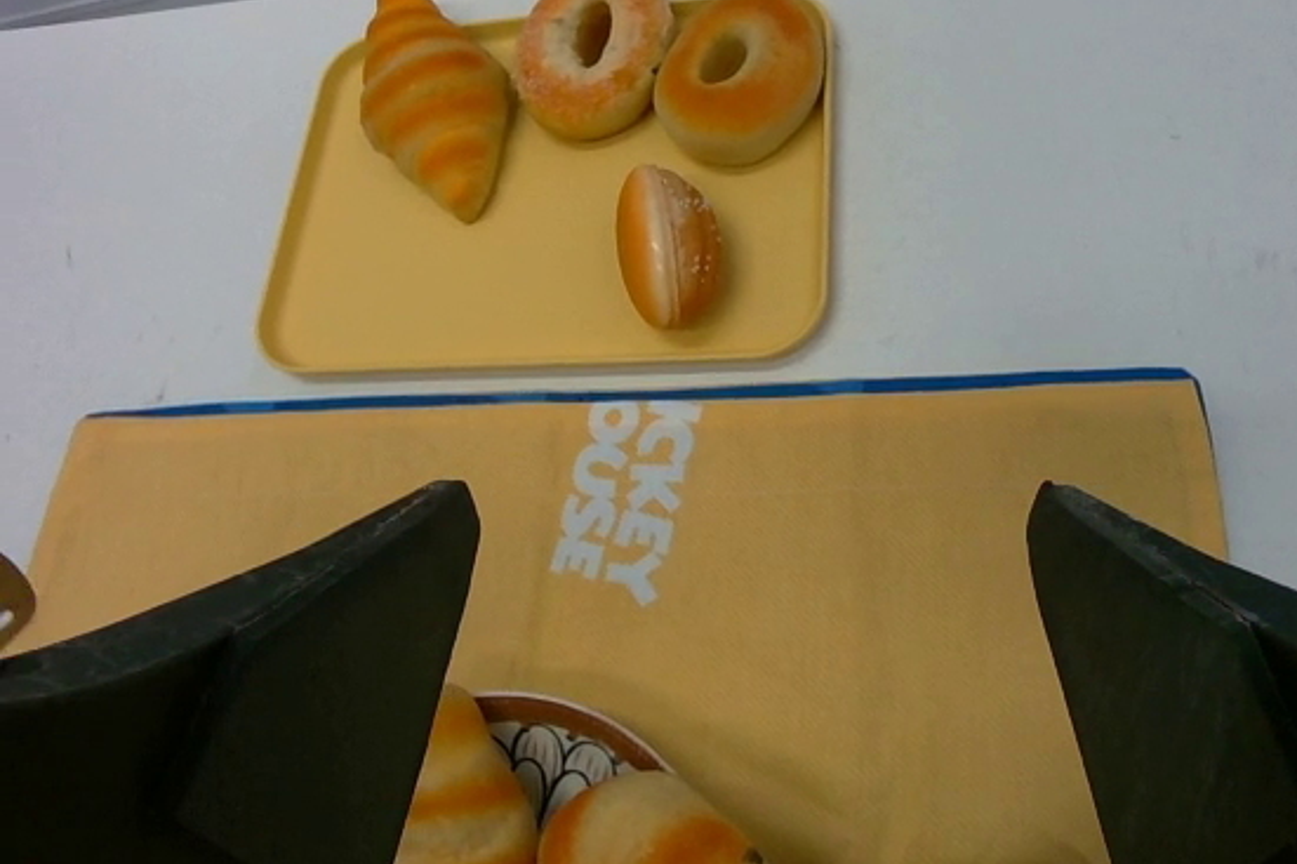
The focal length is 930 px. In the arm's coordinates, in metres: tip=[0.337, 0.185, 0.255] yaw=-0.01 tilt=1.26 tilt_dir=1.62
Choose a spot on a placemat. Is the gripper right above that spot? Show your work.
Placemat: at (942, 589)
Where the gripper would land: (875, 660)
Gap right in the picture ~ 0.029 m
Gap up in the picture ~ 0.027 m
Picture right, in the arm's axes = (cos(yaw), sin(yaw)) = (cos(-0.01), sin(-0.01)) = (1.000, -0.010)
Picture up, in the arm's axes = (-sin(yaw), cos(yaw)) = (0.010, 1.000)
Move = gap right * picture right + gap up * picture up = 0.029 * (1.000, -0.010) + 0.027 * (0.010, 1.000) = (0.029, 0.027) m
Goal = tip + move = (0.337, 0.185) + (0.029, 0.027) = (0.366, 0.212) m
Length of the move = sqrt(0.029**2 + 0.027**2) = 0.040 m
Lined up (within 0.02 m)? 0.040 >= 0.02, so no
